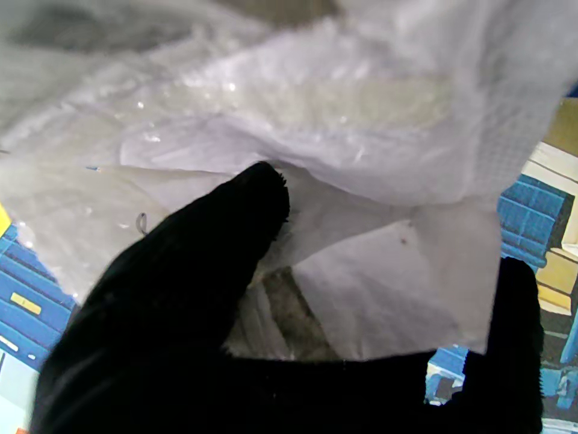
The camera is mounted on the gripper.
The distance from the camera to pixel (x=577, y=138) is 260 mm.
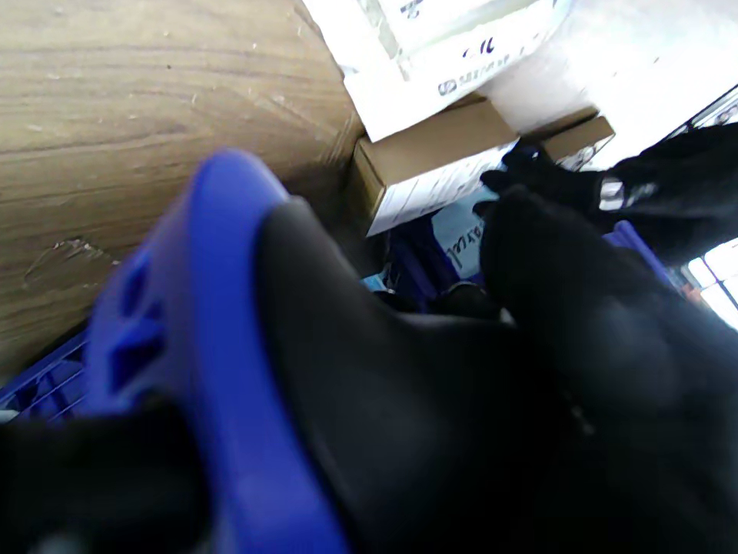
The distance from the camera to pixel (x=696, y=75) is 601 mm.
